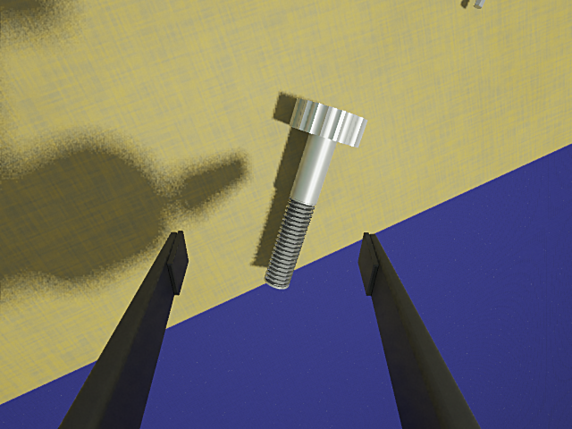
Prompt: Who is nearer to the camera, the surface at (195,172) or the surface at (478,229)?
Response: surface at (195,172)

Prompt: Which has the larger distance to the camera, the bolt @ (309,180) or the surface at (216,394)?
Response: surface at (216,394)

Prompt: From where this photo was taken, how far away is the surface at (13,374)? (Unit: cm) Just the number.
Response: 25.6

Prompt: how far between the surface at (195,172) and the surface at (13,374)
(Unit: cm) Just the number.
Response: 19.3

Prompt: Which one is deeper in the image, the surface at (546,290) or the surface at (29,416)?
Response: surface at (546,290)

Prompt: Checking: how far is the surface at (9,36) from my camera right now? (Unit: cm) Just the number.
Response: 19.3

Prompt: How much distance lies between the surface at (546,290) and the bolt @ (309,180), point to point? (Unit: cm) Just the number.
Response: 193.3

